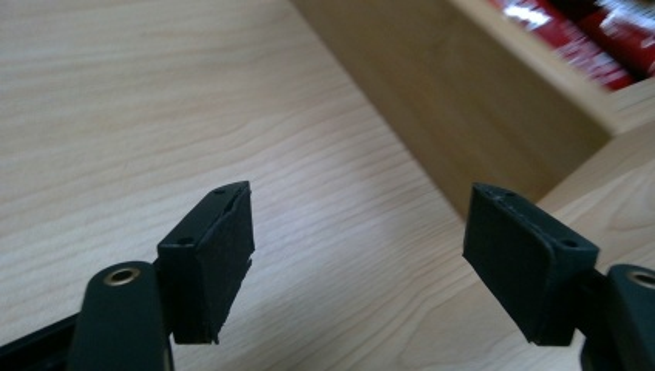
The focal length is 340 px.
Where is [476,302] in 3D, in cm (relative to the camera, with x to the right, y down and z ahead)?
(6.1, 4.8, 13.6)

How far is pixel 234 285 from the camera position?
0.260 feet

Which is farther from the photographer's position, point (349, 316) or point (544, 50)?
point (349, 316)

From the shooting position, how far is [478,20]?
4.52 inches

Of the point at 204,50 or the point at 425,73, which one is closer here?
the point at 425,73

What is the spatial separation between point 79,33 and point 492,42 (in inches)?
8.94

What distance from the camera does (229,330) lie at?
12.1cm

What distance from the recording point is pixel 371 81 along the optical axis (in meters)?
0.186

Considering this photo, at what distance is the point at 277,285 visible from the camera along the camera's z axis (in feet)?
0.431

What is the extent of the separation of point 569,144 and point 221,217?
102 millimetres

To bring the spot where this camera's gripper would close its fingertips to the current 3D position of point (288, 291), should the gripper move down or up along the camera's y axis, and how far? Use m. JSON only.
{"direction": "down", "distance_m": 0.034}

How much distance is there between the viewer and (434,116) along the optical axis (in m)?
0.150

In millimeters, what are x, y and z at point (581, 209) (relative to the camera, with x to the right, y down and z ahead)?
(128, 12, 167)

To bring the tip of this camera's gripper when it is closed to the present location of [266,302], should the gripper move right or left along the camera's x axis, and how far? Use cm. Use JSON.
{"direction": "left", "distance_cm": 3.3}

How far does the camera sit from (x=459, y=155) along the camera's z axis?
0.144 metres

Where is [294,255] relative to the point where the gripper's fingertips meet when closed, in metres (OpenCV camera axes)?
(-0.023, 0.021, 0.025)

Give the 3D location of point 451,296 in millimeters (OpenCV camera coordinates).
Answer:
(51, 45, 137)

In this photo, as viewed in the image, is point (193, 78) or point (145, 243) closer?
point (145, 243)

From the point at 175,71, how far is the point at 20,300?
0.428 ft

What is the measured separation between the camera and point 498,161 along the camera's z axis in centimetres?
12.7

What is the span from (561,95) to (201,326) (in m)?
0.113

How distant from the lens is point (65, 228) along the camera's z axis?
0.134 metres

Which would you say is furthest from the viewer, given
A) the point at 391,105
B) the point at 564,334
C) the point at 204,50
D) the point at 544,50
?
the point at 204,50

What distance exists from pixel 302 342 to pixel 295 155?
0.281ft

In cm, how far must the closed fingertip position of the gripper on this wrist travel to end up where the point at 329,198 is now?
4.4

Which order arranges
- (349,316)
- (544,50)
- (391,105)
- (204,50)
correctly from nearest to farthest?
(544,50)
(349,316)
(391,105)
(204,50)

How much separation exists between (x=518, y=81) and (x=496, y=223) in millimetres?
57
